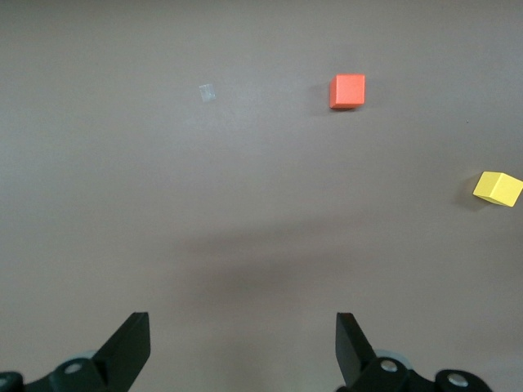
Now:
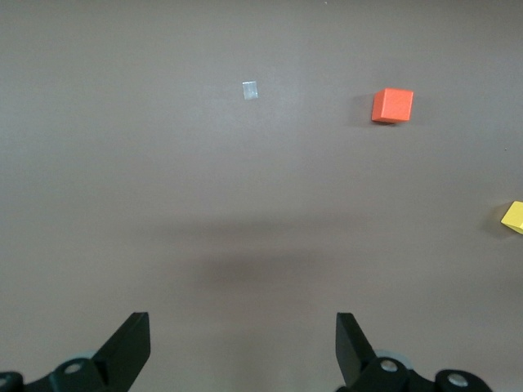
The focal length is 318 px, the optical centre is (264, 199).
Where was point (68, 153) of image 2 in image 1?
[39, 173]
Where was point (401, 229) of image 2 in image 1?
[374, 212]
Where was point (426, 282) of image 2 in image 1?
[407, 262]
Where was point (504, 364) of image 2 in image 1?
[496, 336]
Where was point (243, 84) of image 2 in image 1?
[200, 88]
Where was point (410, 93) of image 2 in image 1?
[361, 77]
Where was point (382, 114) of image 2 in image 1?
[337, 101]
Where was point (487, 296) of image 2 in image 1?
[469, 269]
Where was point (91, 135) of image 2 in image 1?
[60, 153]
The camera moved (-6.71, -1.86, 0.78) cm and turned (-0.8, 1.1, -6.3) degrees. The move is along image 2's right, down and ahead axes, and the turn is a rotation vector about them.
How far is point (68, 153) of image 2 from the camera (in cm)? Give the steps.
In image 1: (39, 173)
Lens distortion: small
With the camera's turn undone = (39, 173) rotated by (0.8, -1.1, 6.3) degrees = (34, 143)
Parallax in x = 34 - 68 = -34 px
Pixels from centre = 34 - 264 = -230 px
Depth = (focal length * move right - pixels from centre * move ahead) / parallax = (318 * (-6.71) - (-230) * 0.78) / (-34) = (-2133.78 - (-179.4)) / (-34) = -1954.38 / (-34) = 57.5 cm
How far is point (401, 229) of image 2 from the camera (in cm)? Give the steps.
In image 1: (374, 212)
Lens distortion: small
With the camera's turn undone = (374, 212) rotated by (0.8, -1.1, 6.3) degrees = (365, 219)
Parallax in x = 365 - 401 = -36 px
Pixels from centre = 365 - 264 = 101 px
Depth = (focal length * move right - pixels from centre * move ahead) / parallax = (318 * (-6.71) - 101 * 0.78) / (-36) = (-2133.78 - 78.78) / (-36) = -2212.56 / (-36) = 61.5 cm
